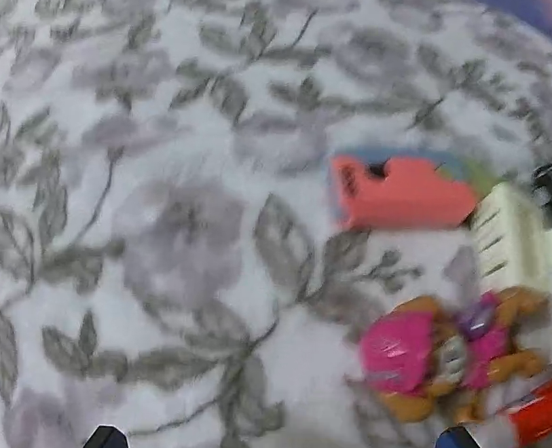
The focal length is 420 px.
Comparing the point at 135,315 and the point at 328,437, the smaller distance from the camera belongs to the point at 328,437.
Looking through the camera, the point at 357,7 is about 302 millimeters away.
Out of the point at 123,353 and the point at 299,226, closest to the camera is the point at 123,353.
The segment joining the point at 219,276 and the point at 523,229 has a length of 141 millimeters.
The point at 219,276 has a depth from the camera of 182 millimeters.
